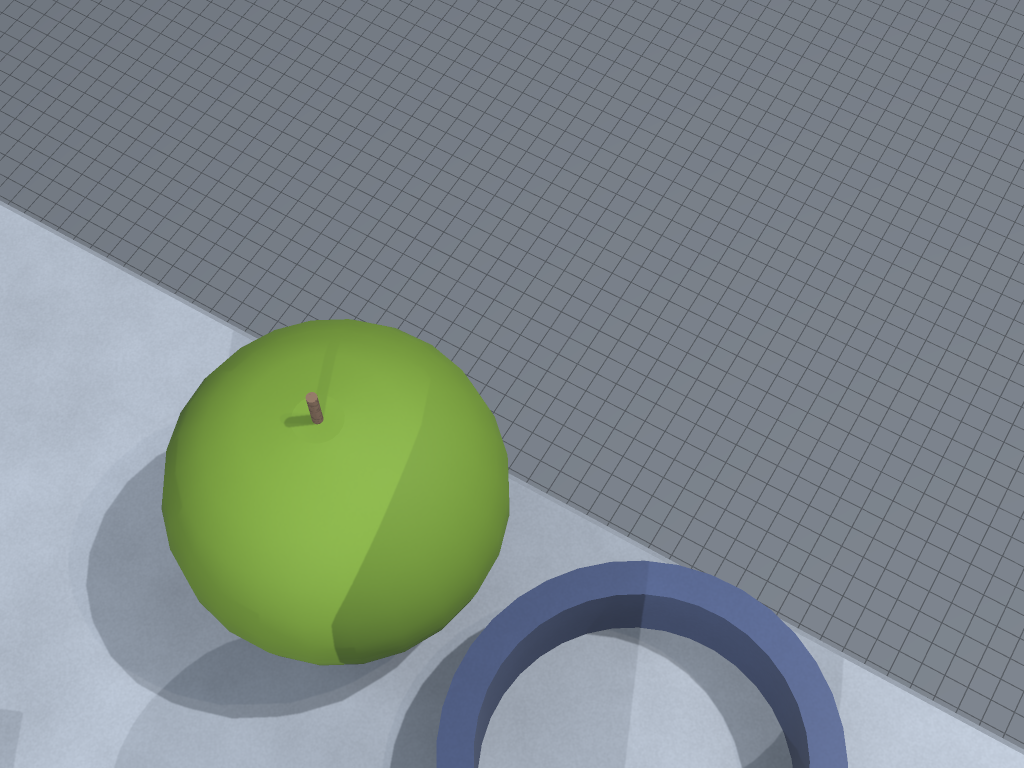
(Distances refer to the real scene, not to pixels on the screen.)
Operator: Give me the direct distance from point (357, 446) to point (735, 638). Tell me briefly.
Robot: Straight line: 106 mm.
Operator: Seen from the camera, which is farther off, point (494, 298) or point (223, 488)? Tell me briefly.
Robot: My answer is point (494, 298).
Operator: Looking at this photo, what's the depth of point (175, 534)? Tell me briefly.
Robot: Maybe 349 mm.
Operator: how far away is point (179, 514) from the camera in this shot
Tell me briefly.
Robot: 346 mm or so.
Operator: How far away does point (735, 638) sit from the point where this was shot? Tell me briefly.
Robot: About 372 mm.
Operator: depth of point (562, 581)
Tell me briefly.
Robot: Around 372 mm.
